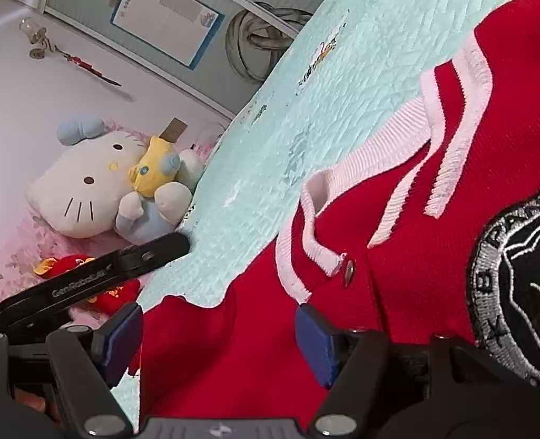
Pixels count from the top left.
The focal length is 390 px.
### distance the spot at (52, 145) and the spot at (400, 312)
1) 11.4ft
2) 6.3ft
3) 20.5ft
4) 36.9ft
2) 6.3ft

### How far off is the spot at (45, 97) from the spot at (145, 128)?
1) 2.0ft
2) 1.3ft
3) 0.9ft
1) 2.0ft

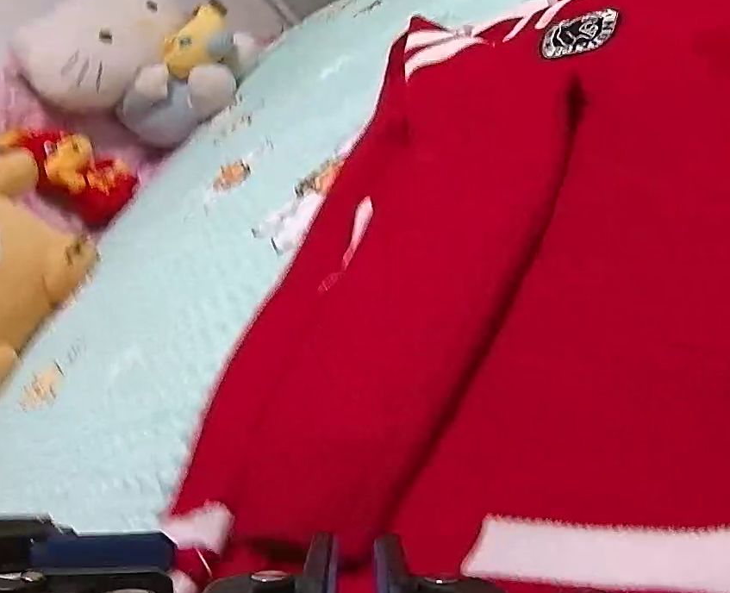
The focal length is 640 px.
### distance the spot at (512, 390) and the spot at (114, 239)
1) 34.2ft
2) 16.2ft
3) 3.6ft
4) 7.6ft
3) 3.6ft

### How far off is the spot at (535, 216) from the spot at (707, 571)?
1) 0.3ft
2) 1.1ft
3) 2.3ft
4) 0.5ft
4) 0.5ft

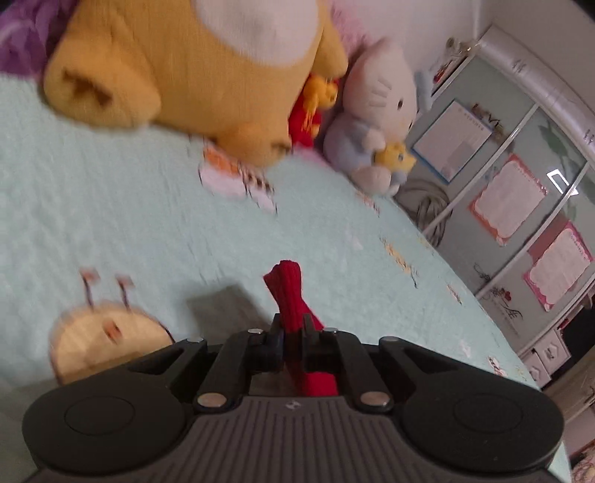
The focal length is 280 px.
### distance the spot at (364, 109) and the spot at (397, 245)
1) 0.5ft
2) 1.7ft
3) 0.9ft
2) 1.7ft

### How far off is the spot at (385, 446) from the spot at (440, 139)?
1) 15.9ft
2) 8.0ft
2) 8.0ft

